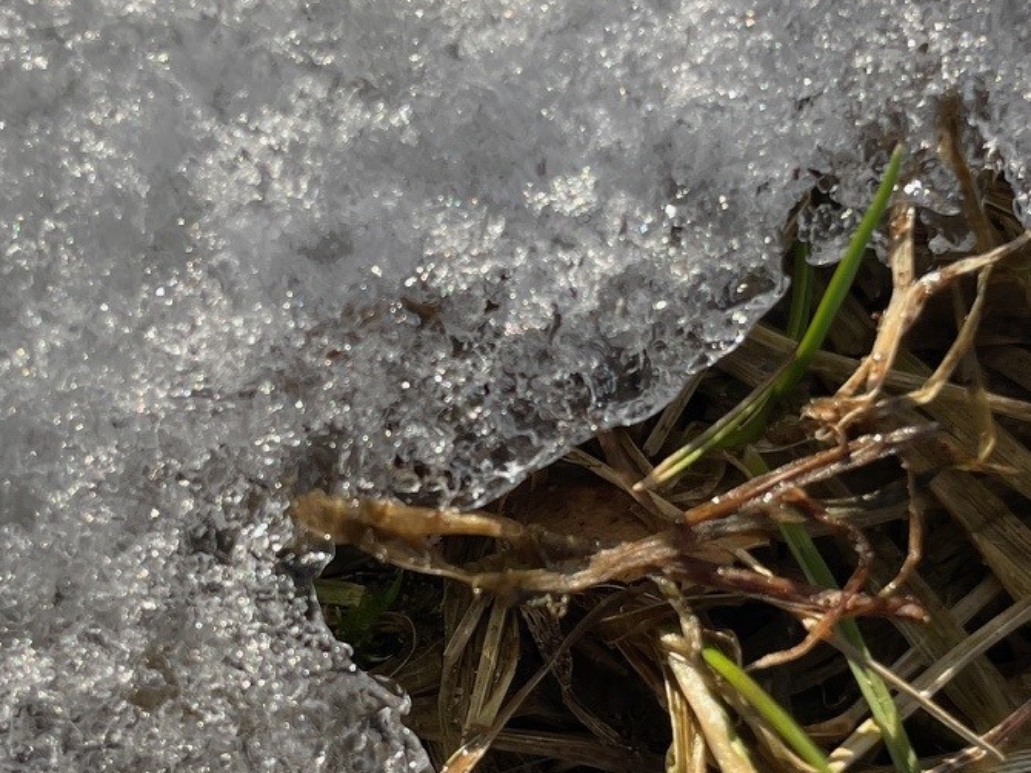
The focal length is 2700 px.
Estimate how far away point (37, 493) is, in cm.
15.1
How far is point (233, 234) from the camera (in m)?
0.151
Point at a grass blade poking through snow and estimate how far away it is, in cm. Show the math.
Pixel: (799, 353)
Opposite edges: (665, 482), (900, 151)
Size in pixels = √((900 − 665)² + (482 − 151)²) = 406 px
Physical size ≈ 2.4 cm
Depth = focal length × physical size / size in pixels = 2700 × 2.4 / 406 = 16.0 cm
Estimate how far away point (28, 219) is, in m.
0.150
